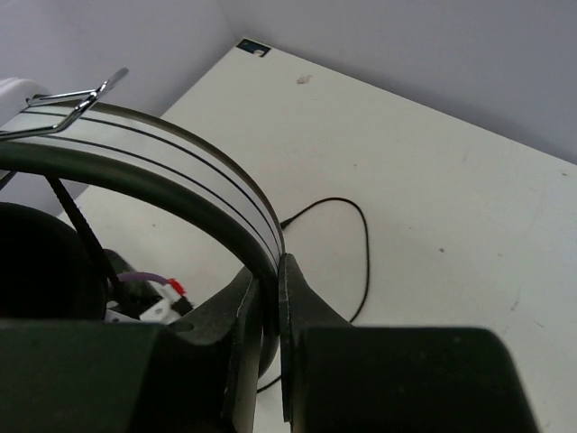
shallower of pixel (135, 302) and the headband at (180, 148) ... The headband at (180, 148)
which nearer pixel (19, 58) vs pixel (232, 53) ... Pixel (19, 58)
closer to camera (pixel (544, 146) vs pixel (277, 182)) ... Pixel (544, 146)
depth order pixel (453, 321) vs pixel (65, 145) - farther ... Pixel (453, 321)
pixel (544, 146) distance from the headband at (180, 148) ... 0.603 m
